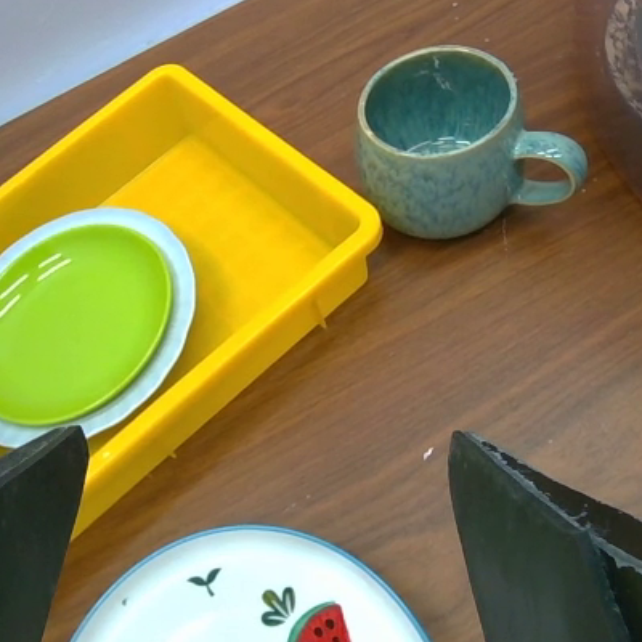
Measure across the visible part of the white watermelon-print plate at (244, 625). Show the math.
True size ≈ 17.5 cm
Edge pixels: (82, 624), (418, 624)
Apparent size = 418 − 82 = 336 px
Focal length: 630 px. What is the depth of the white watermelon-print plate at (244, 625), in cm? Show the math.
Distance from the camera = focal length × true size ÷ apparent size = 630 × 17.5 ÷ 336 = 32.8 cm
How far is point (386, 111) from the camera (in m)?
0.396
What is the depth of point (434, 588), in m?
0.326
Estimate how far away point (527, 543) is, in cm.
9.9
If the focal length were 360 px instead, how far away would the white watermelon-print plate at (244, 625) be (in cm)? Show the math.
Distance from the camera = focal length × true size ÷ apparent size = 360 × 17.5 ÷ 336 = 18.8 cm
